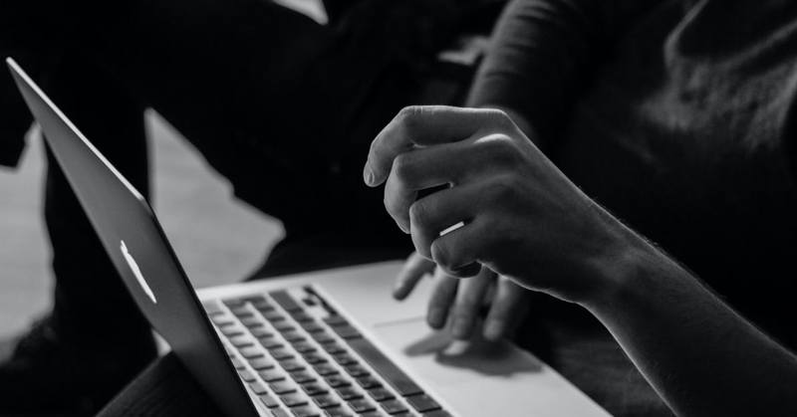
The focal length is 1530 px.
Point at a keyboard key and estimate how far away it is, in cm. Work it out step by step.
Pixel: (385, 367)
Endpoints: (350, 339), (418, 393)
Size in pixels = √((418 − 350)² + (393 − 339)²) = 87 px
Real size ≈ 7.5 cm
Distance = focal length × real size / size in pixels = 1530 × 7.5 / 87 = 131.9 cm
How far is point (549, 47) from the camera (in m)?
1.690
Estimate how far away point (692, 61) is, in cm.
152.8
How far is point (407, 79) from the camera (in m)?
1.751
